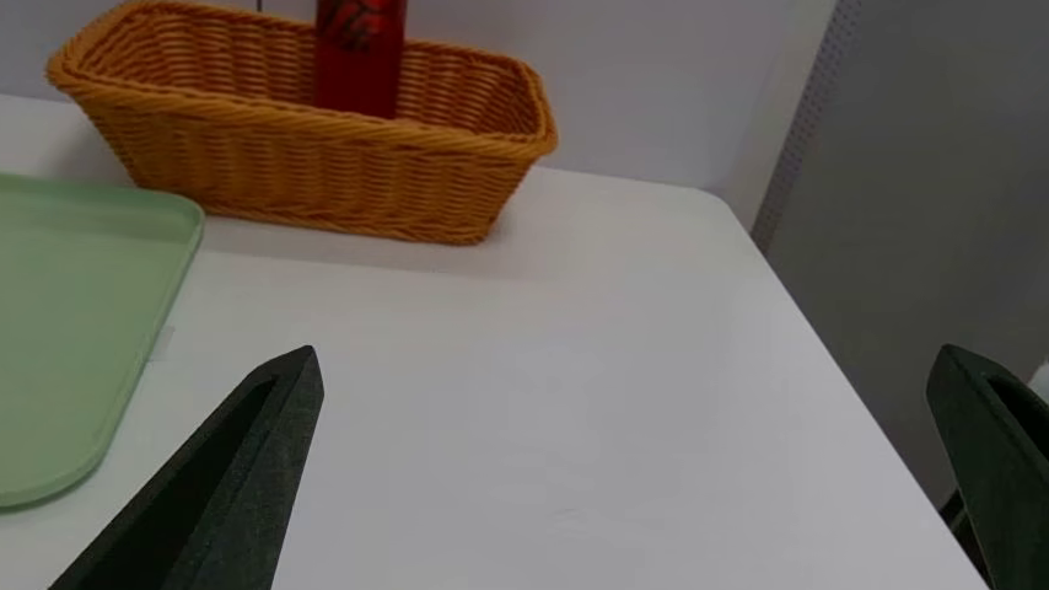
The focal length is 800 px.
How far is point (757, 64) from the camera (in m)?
0.654
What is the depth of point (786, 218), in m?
0.856
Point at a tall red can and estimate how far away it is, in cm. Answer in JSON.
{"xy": [353, 39], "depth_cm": 52.2}
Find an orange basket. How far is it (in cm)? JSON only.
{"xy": [456, 140], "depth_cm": 46.2}
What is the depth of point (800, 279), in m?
0.883
